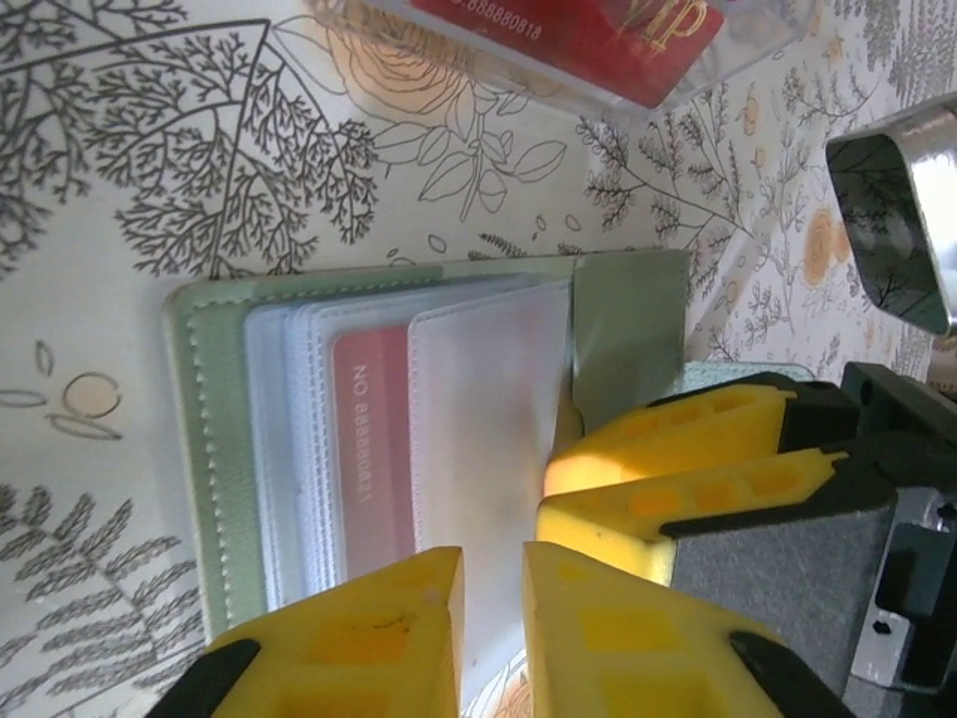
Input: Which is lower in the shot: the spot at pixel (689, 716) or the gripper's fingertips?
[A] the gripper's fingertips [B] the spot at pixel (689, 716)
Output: B
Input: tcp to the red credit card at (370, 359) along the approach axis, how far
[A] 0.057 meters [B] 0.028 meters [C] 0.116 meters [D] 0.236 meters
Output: B
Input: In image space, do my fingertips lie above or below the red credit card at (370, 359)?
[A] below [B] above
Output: A
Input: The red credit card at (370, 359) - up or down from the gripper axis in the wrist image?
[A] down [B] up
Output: B
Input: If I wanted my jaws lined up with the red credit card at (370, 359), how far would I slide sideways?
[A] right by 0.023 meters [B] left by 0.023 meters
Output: B
